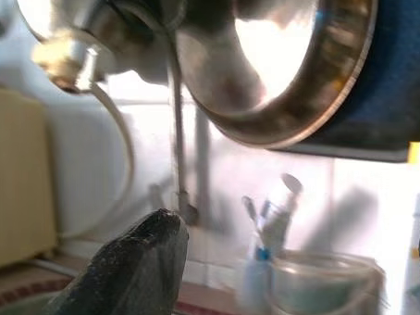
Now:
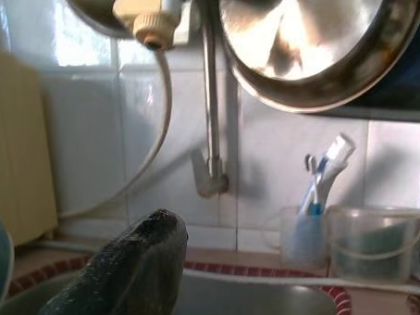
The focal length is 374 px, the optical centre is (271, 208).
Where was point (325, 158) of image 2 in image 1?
[267, 202]
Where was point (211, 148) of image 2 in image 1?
[177, 182]
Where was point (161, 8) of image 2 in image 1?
[65, 55]
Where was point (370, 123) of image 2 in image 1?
[336, 161]
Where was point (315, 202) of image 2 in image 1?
[261, 248]
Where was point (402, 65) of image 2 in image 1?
[355, 99]
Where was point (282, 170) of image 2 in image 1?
hidden
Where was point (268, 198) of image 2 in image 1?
[235, 235]
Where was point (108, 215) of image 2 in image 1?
[98, 239]
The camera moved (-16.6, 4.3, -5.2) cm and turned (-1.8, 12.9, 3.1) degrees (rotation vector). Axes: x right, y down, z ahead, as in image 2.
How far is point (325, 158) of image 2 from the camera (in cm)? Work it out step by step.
Match in image 1: (267, 202)
Lens distortion: small
Without the rotation = (267, 202) rotated by (1.8, -12.9, -3.1) degrees = (180, 192)
Shift in x = 180 − 325 = -145 px
Pixels from centre = 180 − 271 = -91 px
Depth = (focal length × move right − pixels from centre × move ahead) ÷ shift = (374 × (-16.6) − (-91) × (-5.2)) ÷ (-145) = (-6208.4 − 473.2) ÷ (-145) = -6681.6 ÷ (-145) = 46.1 cm
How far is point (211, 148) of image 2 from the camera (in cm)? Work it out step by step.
Match in image 1: (177, 182)
Lens distortion: small
Without the rotation = (177, 182) rotated by (1.8, -12.9, -3.1) degrees = (78, 175)
Shift in x = 78 − 211 = -133 px
Pixels from centre = 78 − 271 = -193 px
Depth = (focal length × move right − pixels from centre × move ahead) ÷ shift = (374 × (-16.6) − (-193) × (-5.2)) ÷ (-133) = (-6208.4 − 1003.6) ÷ (-133) = -7212 ÷ (-133) = 54.2 cm
